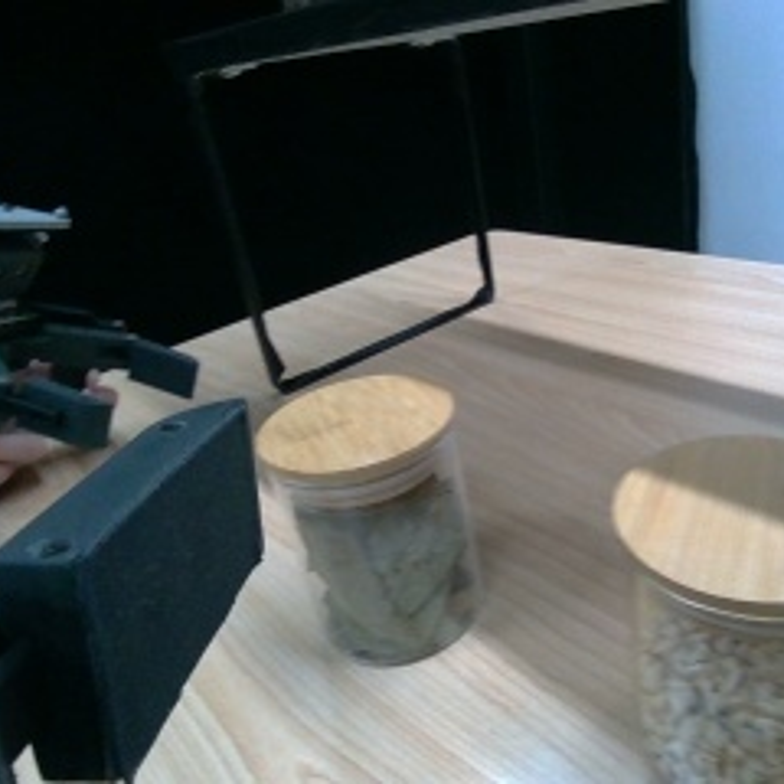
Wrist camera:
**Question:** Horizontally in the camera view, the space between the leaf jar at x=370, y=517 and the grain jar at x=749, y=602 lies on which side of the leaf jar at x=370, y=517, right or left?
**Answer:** right

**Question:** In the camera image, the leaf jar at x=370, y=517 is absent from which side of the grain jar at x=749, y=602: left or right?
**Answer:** right

